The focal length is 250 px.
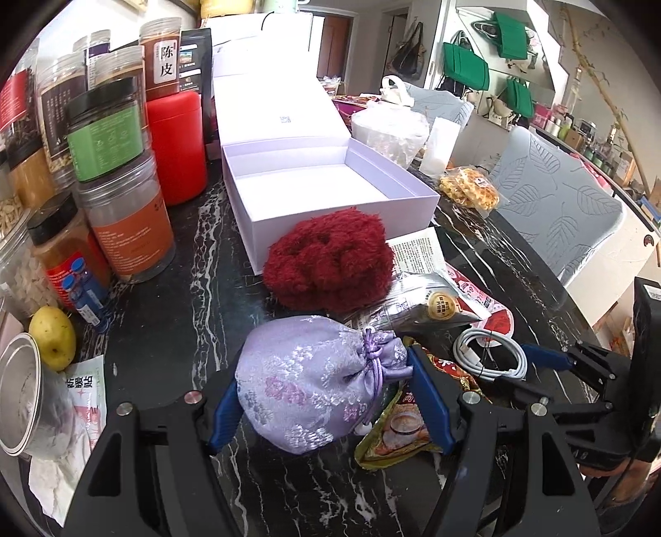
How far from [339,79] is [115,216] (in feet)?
2.96

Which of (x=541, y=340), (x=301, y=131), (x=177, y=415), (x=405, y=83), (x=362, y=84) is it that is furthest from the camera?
(x=362, y=84)

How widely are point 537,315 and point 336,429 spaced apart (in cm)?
30.7

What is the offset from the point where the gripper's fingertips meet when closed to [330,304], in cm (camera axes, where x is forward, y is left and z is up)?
(4.5, -0.1, 1.8)

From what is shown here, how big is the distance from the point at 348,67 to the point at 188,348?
408.3cm

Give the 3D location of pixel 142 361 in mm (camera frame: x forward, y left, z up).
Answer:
(154, 148, -65)

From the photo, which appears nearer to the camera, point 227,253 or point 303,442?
point 303,442

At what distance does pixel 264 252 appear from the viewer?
21.8 cm

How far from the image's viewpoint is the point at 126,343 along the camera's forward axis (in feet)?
0.52

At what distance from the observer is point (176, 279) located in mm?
214

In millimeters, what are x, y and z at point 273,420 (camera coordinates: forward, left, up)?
(72, 18, -46)

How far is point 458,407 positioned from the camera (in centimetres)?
7.0

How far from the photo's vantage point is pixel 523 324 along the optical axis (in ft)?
0.74

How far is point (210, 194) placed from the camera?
1.062ft

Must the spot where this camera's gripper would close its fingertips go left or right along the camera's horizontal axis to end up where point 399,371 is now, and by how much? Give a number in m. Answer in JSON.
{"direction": "right", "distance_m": 0.029}

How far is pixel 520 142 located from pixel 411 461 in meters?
0.83

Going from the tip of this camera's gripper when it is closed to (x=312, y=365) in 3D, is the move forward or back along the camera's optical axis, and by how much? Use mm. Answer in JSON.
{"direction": "back", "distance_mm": 46}

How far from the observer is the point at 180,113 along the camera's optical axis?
219mm

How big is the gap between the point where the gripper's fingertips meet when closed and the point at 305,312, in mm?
77

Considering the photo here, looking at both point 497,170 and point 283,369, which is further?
point 497,170

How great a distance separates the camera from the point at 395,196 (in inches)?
13.58

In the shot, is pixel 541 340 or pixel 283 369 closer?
pixel 283 369

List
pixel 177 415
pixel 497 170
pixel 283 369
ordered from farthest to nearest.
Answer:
pixel 497 170
pixel 283 369
pixel 177 415

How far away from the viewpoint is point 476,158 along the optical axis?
1.92 m

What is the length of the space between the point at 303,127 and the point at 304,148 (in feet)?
0.12

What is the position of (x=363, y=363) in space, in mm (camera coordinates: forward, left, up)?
(93, -13, -32)

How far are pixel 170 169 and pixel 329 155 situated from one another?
26.7cm
